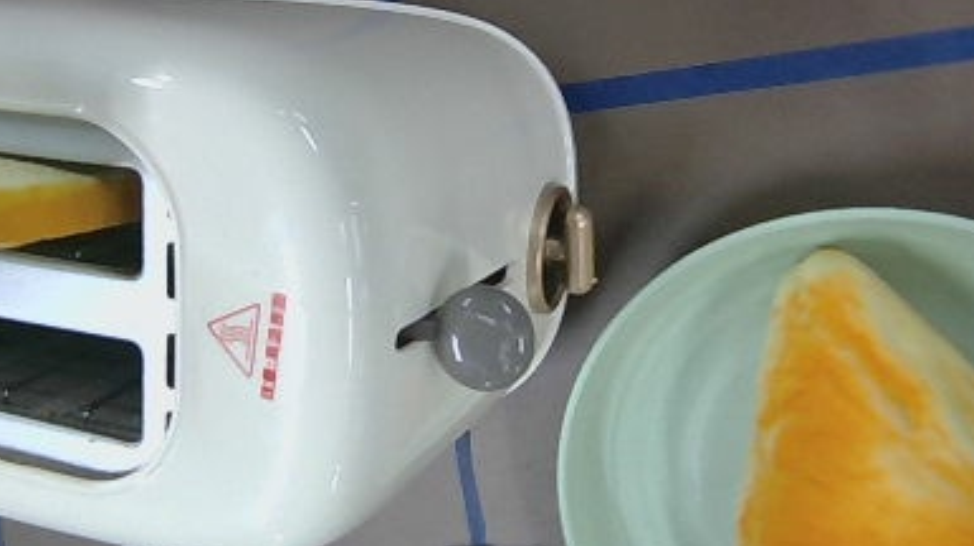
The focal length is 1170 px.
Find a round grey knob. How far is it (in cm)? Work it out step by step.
Location: (481, 329)
Edge pixels: (447, 300), (522, 375)
Span in pixels = sqrt((522 - 447)^2 + (375 - 300)^2) = 106 px
Real span ≈ 2.4 cm
Depth = focal length * real span / span in pixels = 1170 * 2.4 / 106 = 26.5 cm
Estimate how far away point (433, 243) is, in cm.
27.4
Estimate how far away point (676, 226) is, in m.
0.388
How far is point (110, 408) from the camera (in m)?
0.300
